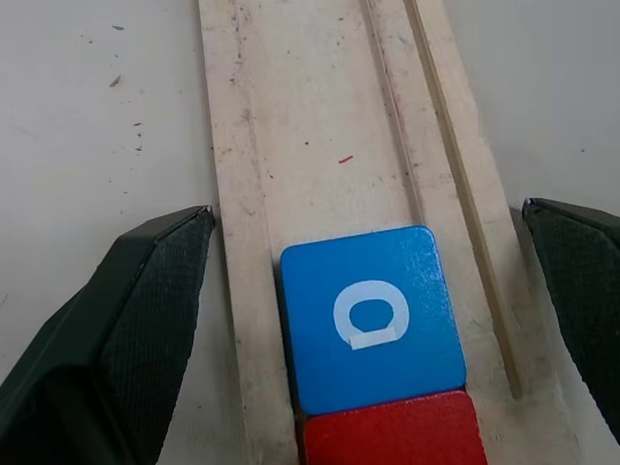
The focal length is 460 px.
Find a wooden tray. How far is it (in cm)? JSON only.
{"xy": [306, 90], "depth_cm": 11.0}
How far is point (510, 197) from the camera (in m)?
0.110
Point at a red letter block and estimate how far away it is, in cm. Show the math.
Location: (395, 436)
Endpoints: (303, 429), (477, 429)
Span in pixels = 477 − 303 = 174 px
Actual span ≈ 3.1 cm
Depth = focal length × actual span / span in pixels = 460 × 3.1 / 174 = 8.2 cm
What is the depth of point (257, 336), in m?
0.089
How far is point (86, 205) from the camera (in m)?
0.103
